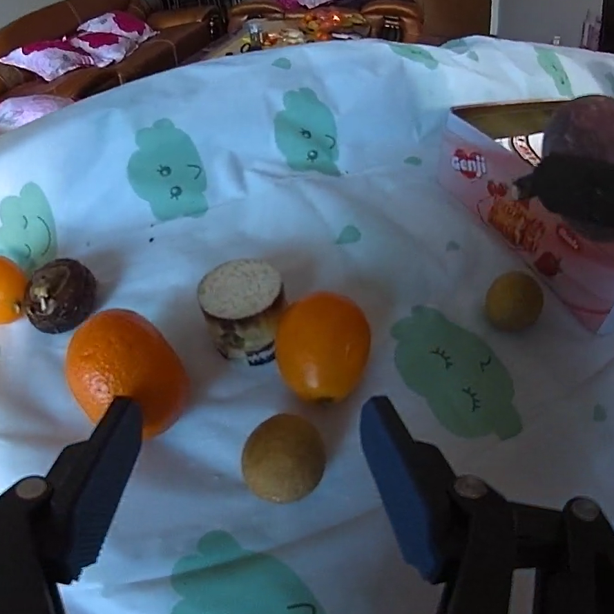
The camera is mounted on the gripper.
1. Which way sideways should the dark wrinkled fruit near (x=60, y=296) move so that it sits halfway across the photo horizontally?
Right.
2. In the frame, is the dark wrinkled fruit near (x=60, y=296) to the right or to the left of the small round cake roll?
Left.
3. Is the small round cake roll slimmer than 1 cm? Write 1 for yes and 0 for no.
0
